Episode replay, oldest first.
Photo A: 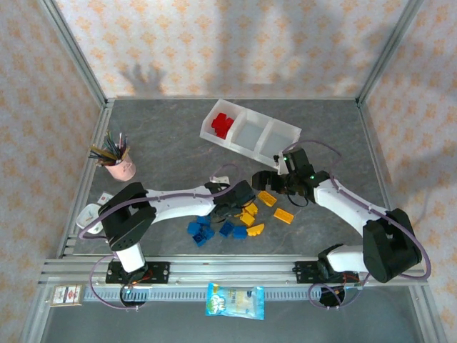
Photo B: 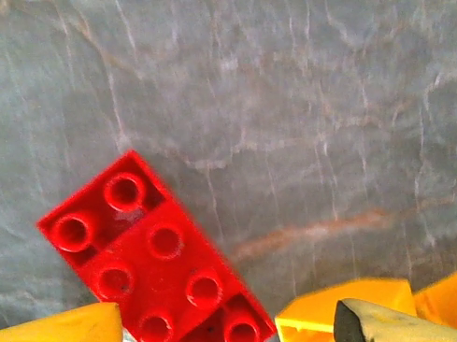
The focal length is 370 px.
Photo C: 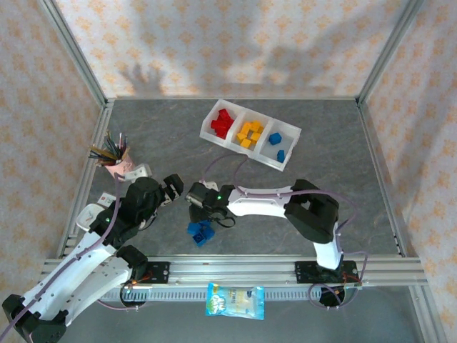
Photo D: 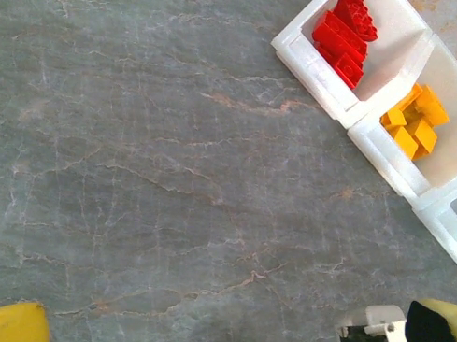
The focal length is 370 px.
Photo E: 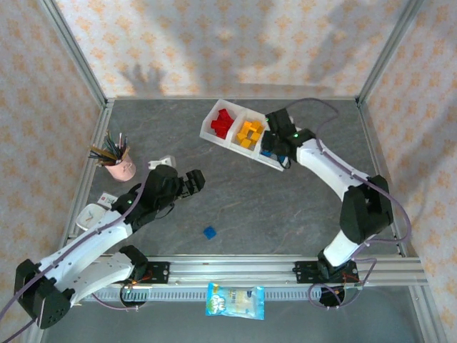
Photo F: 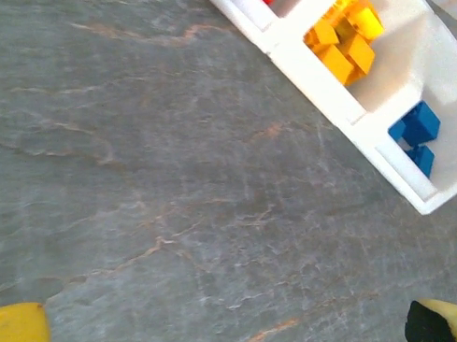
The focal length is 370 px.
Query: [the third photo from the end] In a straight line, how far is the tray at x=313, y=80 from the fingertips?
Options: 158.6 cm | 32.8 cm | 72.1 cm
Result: 32.8 cm
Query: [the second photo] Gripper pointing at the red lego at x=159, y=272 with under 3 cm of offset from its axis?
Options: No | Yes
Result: Yes
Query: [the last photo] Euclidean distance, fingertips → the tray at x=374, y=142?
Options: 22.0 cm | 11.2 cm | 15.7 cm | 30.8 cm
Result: 30.8 cm
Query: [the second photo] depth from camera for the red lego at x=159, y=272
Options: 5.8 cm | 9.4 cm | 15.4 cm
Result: 9.4 cm
